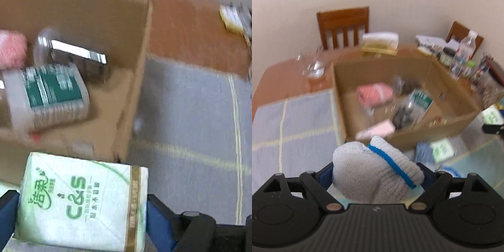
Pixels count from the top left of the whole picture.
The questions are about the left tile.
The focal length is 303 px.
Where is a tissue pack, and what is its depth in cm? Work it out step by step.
Pixel: (82, 205)
Endpoints: (20, 196), (147, 213)
Span in pixels = √((147 - 20)² + (213 - 196)²) = 128 px
True span ≈ 5.3 cm
Depth = focal length · true span / span in pixels = 303 · 5.3 / 128 = 12.5 cm
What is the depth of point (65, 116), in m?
0.316
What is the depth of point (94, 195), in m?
0.122
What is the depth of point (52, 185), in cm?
12.2
